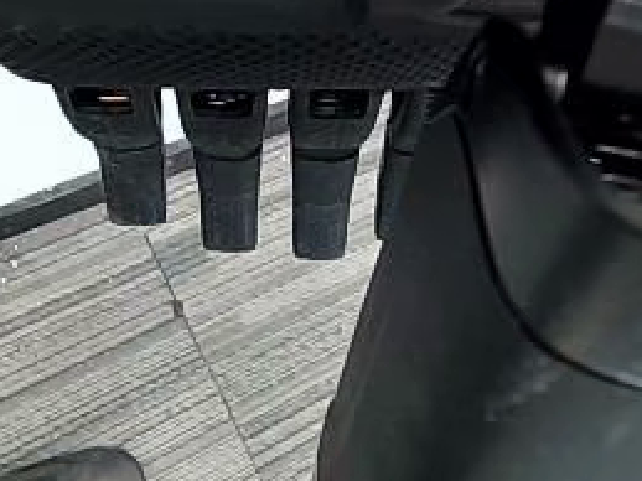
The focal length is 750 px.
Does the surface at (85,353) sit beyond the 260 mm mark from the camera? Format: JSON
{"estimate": true}
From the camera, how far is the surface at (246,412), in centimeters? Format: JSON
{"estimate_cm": 55.6}
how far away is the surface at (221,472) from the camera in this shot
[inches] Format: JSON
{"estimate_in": 21.6}
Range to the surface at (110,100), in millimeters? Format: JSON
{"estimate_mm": 122}
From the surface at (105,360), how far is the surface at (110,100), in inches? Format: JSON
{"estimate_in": 17.2}
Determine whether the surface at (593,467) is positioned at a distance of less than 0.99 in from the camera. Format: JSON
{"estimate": false}
